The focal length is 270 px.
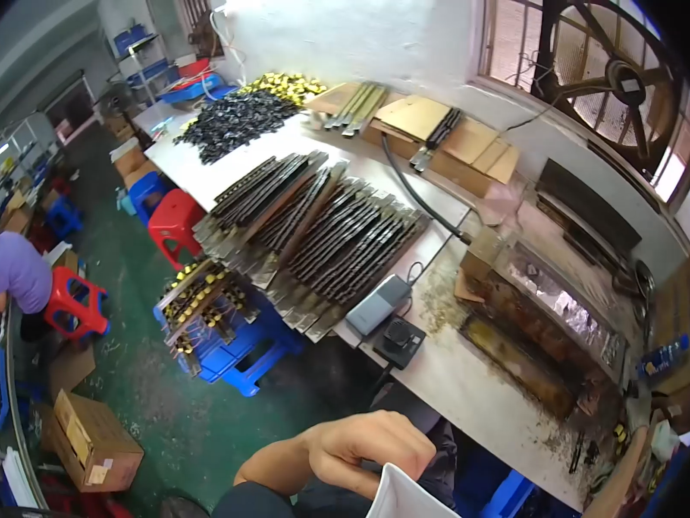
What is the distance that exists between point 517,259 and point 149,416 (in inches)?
66.71

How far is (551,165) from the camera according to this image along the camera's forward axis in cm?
61.3

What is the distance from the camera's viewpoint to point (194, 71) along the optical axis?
52.37 inches

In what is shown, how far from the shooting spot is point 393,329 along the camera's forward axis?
1.472 ft

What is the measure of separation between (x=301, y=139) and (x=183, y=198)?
30.50 inches

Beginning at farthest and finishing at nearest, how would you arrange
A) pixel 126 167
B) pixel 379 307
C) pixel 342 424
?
pixel 126 167, pixel 379 307, pixel 342 424

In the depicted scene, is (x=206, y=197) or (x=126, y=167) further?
(x=126, y=167)

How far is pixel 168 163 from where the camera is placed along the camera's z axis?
968 mm

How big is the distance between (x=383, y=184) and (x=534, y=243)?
450mm

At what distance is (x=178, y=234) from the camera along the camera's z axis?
1.156 m

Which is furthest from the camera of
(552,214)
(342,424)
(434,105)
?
(434,105)

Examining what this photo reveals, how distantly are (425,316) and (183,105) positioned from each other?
1.877 m

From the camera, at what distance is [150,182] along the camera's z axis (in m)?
1.434

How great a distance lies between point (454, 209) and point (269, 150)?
1.990 ft

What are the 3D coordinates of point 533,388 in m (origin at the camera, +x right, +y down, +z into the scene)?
(0.387, 0.253, 0.388)

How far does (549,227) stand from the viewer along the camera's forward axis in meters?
0.607

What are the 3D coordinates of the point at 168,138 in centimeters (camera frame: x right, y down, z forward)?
(-97.3, -69.5, 114.1)

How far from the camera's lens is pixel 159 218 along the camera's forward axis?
1.108 metres

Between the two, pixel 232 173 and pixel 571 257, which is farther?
pixel 232 173

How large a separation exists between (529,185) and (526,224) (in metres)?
0.193

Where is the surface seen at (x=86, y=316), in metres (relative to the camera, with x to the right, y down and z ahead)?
(-1.773, 0.389, 1.143)

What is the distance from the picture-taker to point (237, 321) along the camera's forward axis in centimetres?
77.9

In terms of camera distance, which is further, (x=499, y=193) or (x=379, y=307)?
(x=499, y=193)
